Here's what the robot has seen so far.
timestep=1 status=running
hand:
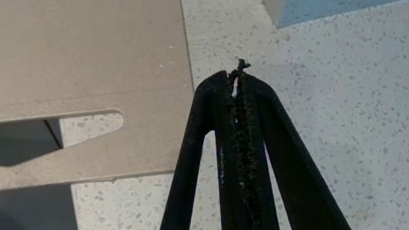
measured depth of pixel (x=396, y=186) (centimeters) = 32.9
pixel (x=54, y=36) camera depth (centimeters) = 36.9
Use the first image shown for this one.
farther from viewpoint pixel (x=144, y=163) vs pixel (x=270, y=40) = pixel (x=270, y=40)
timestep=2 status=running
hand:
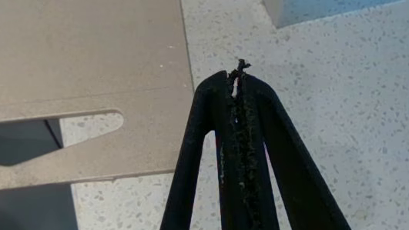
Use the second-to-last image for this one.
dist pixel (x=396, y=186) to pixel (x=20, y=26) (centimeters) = 29.4
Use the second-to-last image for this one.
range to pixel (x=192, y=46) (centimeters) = 37.3
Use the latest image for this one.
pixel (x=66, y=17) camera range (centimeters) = 37.8
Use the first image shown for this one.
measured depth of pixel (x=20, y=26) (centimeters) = 37.2
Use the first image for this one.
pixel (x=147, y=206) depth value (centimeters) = 31.7
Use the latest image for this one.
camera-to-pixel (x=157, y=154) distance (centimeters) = 33.0
